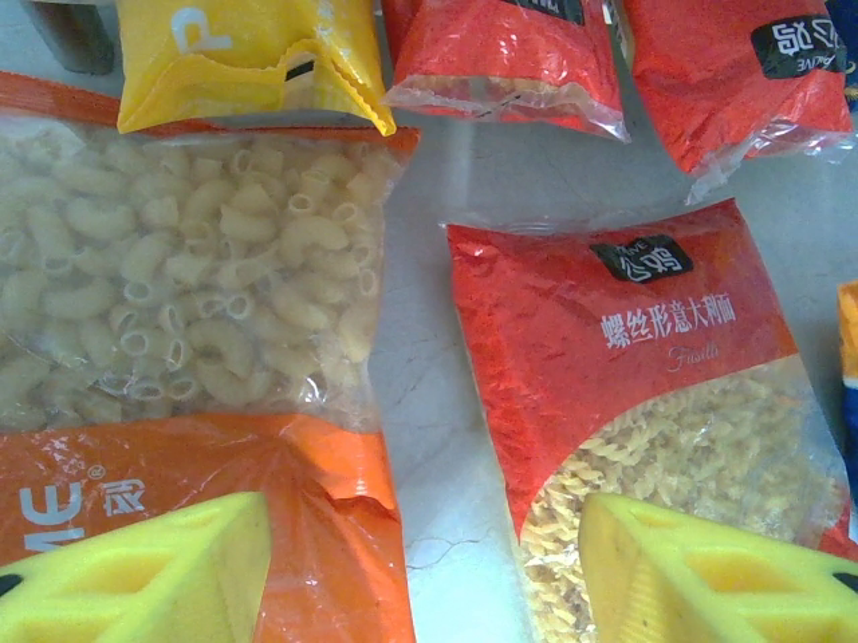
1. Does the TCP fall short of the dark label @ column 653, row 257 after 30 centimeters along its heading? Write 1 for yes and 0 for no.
0
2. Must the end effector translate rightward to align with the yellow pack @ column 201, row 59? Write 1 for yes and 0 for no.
0
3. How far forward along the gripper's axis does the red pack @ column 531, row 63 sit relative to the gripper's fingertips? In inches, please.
4.4 inches along the approach axis.
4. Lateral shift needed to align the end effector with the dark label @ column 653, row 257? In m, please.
It's 0.101 meters to the right.
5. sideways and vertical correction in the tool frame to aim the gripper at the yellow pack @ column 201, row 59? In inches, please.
Go 2.3 inches to the left and 2.9 inches up.
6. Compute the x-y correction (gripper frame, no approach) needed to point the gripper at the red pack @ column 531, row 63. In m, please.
The sideways and vertical offset from the gripper's axis to the red pack @ column 531, row 63 is 0.033 meters to the right and 0.074 meters up.
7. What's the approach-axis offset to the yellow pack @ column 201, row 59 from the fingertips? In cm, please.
8.8 centimeters more.
